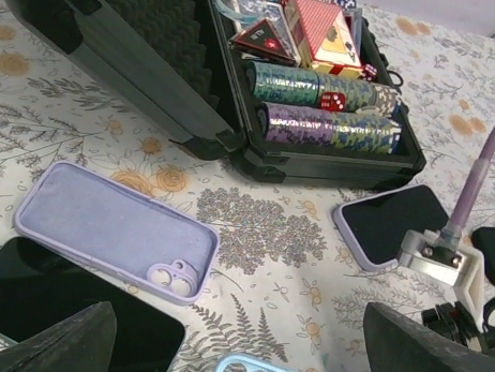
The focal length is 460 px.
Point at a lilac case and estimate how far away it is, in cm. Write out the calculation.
Position in the image: (84, 214)
Edge pixels: (29, 192), (209, 272)
Apparent span = √((209 - 29)² + (272 - 192)²) = 197 px
Actual span ≈ 15.4 cm
Depth = focal length × actual span / apparent span = 460 × 15.4 / 197 = 36.0 cm
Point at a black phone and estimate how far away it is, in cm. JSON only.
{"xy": [392, 212], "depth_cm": 49.0}
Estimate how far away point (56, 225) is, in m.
0.350
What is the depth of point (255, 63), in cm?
43.0
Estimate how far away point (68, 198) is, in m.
0.364
